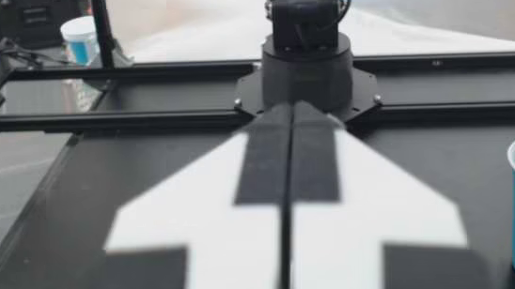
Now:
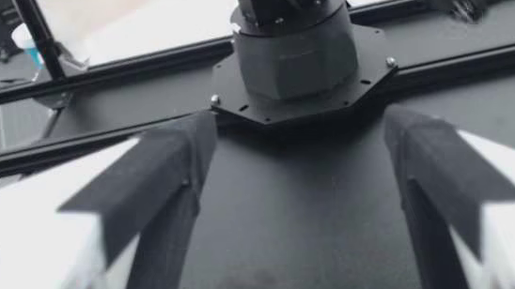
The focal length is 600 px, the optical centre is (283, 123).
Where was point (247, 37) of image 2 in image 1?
[273, 58]
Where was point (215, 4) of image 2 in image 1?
[243, 33]
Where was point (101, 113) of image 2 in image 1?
[137, 100]
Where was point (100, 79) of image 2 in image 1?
[140, 74]
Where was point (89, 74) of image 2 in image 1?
[133, 69]
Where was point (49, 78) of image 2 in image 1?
[100, 65]
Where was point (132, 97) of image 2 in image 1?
[166, 92]
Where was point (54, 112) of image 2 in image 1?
[99, 92]
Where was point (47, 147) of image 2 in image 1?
[97, 116]
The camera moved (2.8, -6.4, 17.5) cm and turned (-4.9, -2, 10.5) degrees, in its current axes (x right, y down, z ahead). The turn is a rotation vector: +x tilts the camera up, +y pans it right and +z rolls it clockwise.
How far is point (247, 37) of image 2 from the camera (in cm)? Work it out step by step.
Same point in image 1: (273, 58)
Lens distortion: small
Corrected for the turn = (273, 58) rotated by (4.9, 2, -10.5) degrees = (277, 7)
Shift in x = 277 - 247 = 30 px
Pixels from centre = 277 - 283 = -6 px
Depth = (focal length * move right - pixels from centre * move ahead) / shift = (600 * 2.8 - (-6) * 17.5) / 30 = (1680 - (-105)) / 30 = 1785 / 30 = 59.5 cm
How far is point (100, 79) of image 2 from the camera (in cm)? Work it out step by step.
Same point in image 1: (140, 74)
Lens distortion: small
Corrected for the turn = (140, 74) rotated by (4.9, 2, -10.5) degrees = (149, 48)
Shift in x = 149 - 100 = 49 px
Pixels from centre = 149 - 283 = -134 px
Depth = (focal length * move right - pixels from centre * move ahead) / shift = (600 * 2.8 - (-134) * 17.5) / 49 = (1680 - (-2345)) / 49 = 4025 / 49 = 82.1 cm
